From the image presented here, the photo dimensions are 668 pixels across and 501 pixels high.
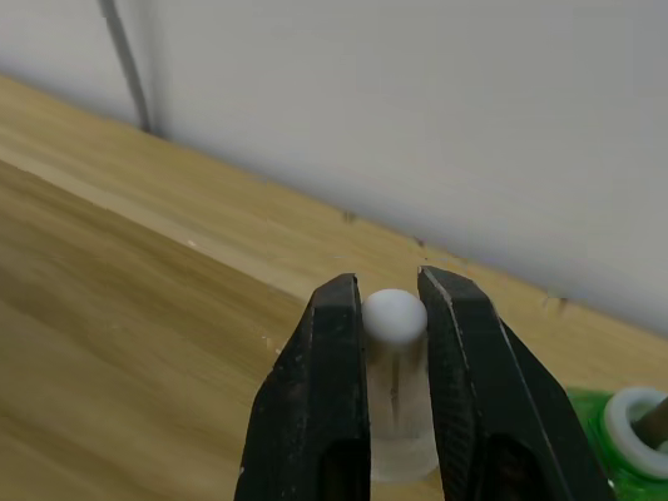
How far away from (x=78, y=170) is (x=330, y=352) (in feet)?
0.641

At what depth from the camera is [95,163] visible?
223 millimetres

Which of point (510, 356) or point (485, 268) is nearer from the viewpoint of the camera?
point (510, 356)

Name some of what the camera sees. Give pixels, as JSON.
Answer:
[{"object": "small clear cap", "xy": [395, 376]}]

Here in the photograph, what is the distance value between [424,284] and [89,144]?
201 mm

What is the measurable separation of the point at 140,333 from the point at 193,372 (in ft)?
0.078

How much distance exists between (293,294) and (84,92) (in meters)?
0.178

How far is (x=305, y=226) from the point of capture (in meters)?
0.201

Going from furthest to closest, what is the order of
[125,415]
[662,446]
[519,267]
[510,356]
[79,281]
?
1. [519,267]
2. [79,281]
3. [125,415]
4. [662,446]
5. [510,356]

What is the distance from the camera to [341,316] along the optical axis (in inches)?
2.96

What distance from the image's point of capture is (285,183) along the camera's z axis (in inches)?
9.66

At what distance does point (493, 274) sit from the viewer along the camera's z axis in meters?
0.202

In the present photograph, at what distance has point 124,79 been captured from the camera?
0.797ft

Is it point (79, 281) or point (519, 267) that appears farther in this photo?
point (519, 267)

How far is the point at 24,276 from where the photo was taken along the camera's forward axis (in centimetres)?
17.7

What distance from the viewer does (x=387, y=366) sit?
92 millimetres

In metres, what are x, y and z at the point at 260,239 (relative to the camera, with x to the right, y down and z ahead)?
(-0.029, -0.004, 0.194)

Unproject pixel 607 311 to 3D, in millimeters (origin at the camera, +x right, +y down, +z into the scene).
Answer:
(116, 26, 204)
